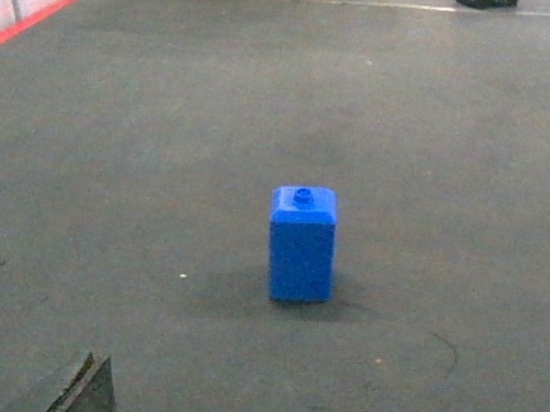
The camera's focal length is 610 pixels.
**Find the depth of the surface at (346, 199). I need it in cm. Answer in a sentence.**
The camera sees the surface at (346, 199) at a depth of 59.2 cm.

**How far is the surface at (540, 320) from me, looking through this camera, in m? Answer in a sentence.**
From the viewpoint of this photo, the surface at (540, 320) is 0.433 m away.

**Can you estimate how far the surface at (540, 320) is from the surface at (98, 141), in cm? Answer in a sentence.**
A straight line from the surface at (98, 141) to the surface at (540, 320) would be 50.9 cm long.

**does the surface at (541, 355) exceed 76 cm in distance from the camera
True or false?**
false

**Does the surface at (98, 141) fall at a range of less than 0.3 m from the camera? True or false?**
false

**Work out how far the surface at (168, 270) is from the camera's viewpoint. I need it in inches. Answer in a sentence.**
The estimated depth of the surface at (168, 270) from the camera is 19.1 in.

